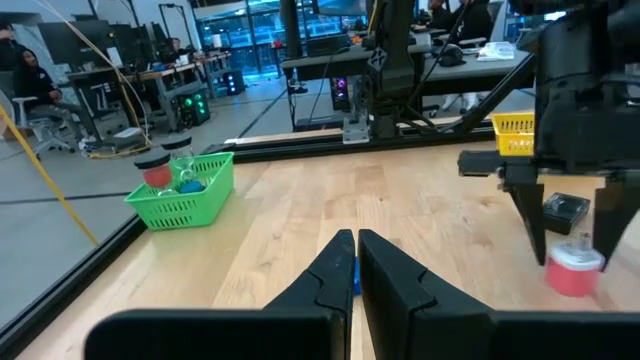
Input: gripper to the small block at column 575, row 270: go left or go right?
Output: Right
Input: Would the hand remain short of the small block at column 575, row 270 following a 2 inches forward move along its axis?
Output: Yes
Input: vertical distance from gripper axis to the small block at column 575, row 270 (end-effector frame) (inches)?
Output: Down by 4 inches
